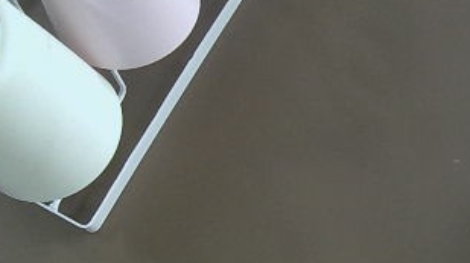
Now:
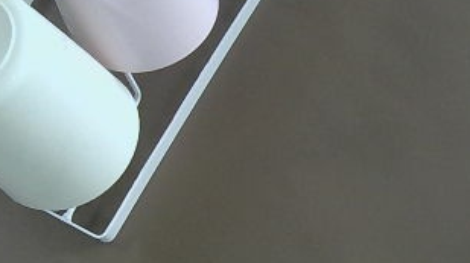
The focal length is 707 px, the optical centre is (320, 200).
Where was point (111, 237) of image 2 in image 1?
[97, 227]
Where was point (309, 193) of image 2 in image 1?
[288, 188]
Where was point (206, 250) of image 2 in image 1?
[187, 241]
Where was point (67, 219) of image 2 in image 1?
[54, 209]
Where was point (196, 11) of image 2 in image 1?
[178, 11]
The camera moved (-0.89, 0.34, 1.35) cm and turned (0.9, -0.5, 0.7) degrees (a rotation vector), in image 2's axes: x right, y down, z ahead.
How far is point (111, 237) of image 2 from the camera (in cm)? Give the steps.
Match in image 1: (97, 227)
Lens distortion: small
Without the rotation = (97, 227) rotated by (-0.9, 0.5, -0.7) degrees = (104, 241)
Parallax in x = 104 - 111 = -7 px, too small to triangulate
Depth ~ 40.6 cm
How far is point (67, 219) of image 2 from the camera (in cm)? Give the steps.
Match in image 1: (54, 209)
Lens distortion: small
Without the rotation = (54, 209) rotated by (-0.9, 0.5, -0.7) degrees = (61, 223)
Parallax in x = 61 - 67 = -6 px, too small to triangulate
Depth ~ 40.3 cm
